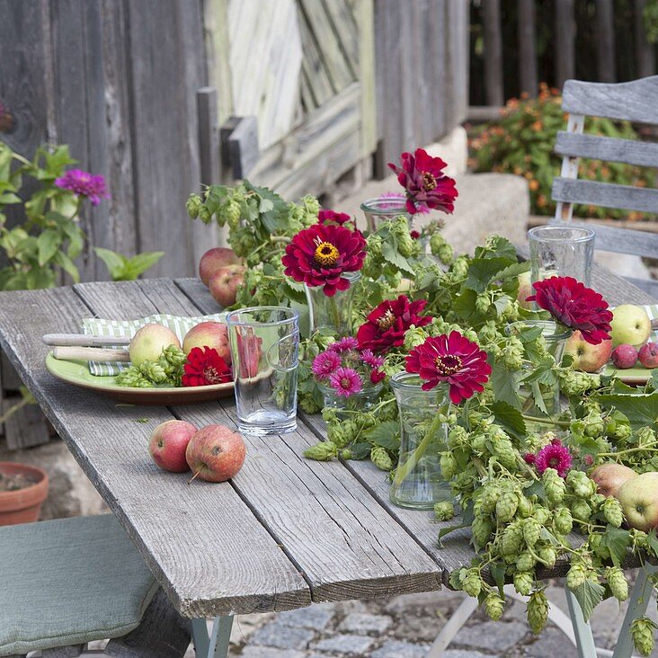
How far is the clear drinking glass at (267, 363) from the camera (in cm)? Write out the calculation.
Endpoints: (261, 306), (269, 434)
True span ~ 19.4 cm
Span in the image = sqrt((269 - 261)**2 + (434 - 306)**2) = 128 px
Focal length ~ 2200 px
Distance = focal length * true span / span in the image = 2200 * 19.4 / 128 = 333.4 cm
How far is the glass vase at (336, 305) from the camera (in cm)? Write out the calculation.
Endpoints: (343, 273), (343, 336)
True span ~ 10.7 cm
Span in the image = 336 - 273 = 63 px
Distance = focal length * true span / span in the image = 2200 * 10.7 / 63 = 373.7 cm
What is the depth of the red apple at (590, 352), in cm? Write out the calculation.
Endpoints: (564, 347), (610, 358)
True span ~ 7.6 cm
Span in the image = sqrt((610 - 564)**2 + (358 - 347)**2) = 47 px
Distance = focal length * true span / span in the image = 2200 * 7.6 / 47 = 355.7 cm
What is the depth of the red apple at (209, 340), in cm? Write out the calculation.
Endpoints: (181, 345), (229, 345)
True span ~ 7.8 cm
Span in the image = 229 - 181 = 48 px
Distance = focal length * true span / span in the image = 2200 * 7.8 / 48 = 357.5 cm
